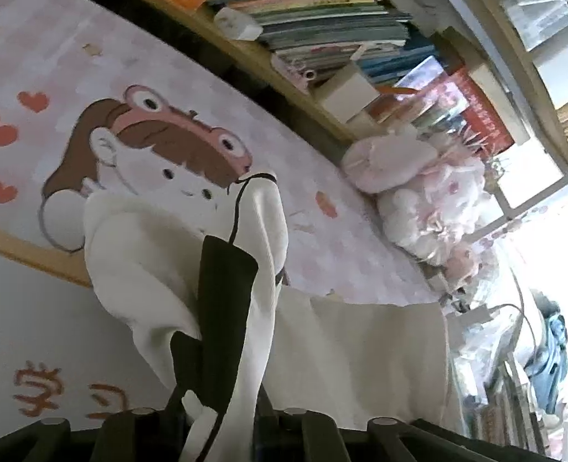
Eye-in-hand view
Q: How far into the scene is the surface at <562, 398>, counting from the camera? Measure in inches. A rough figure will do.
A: Maybe 57in.
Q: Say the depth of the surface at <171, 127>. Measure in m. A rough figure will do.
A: 0.34m from the camera.
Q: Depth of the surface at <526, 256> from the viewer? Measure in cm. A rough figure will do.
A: Roughly 129cm.
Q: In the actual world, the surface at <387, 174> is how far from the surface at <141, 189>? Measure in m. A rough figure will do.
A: Roughly 0.37m.
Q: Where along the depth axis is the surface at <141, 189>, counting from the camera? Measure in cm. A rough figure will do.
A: Maybe 28cm.
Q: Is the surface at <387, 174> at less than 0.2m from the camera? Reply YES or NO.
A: NO
